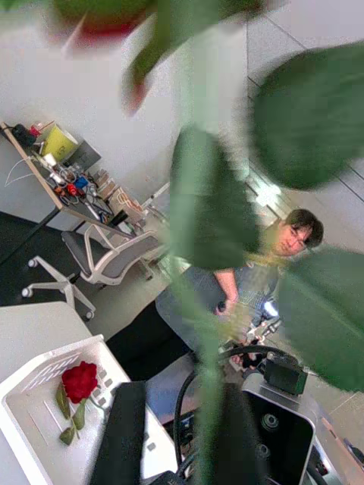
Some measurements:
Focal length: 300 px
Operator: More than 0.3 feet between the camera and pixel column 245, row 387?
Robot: Yes
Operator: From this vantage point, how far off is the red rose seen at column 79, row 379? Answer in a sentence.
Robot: The red rose seen at column 79, row 379 sits 2.2 feet from the camera.
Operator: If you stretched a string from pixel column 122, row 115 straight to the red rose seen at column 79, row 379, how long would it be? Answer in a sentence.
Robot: Between pixel column 122, row 115 and the red rose seen at column 79, row 379, the distance is 7.8 feet.
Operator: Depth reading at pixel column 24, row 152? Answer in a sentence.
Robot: Seen from the camera, pixel column 24, row 152 lies at a depth of 6.1 feet.
